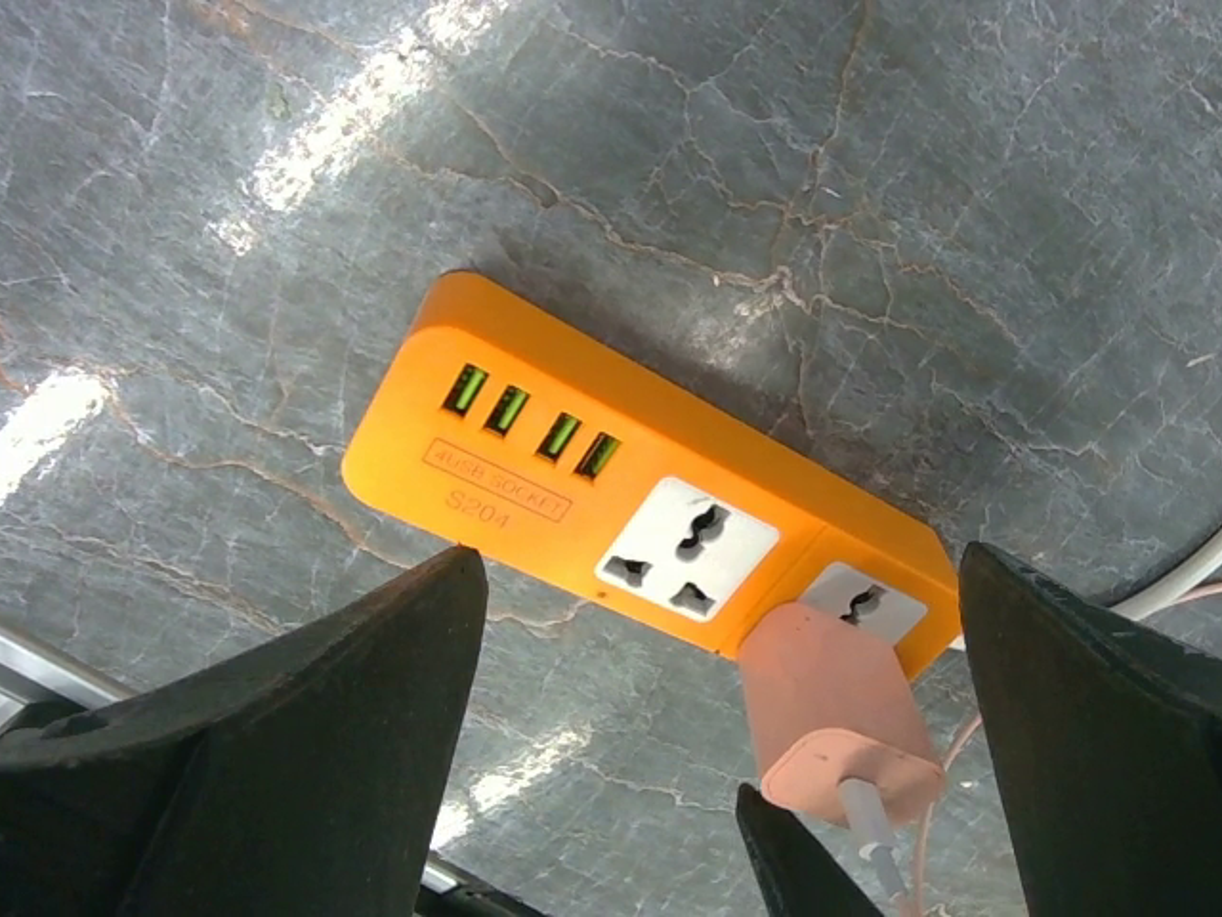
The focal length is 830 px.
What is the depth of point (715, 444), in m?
0.190
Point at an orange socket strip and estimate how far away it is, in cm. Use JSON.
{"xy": [527, 438], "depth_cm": 17.8}
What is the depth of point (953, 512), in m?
0.242
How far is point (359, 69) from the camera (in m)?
0.165
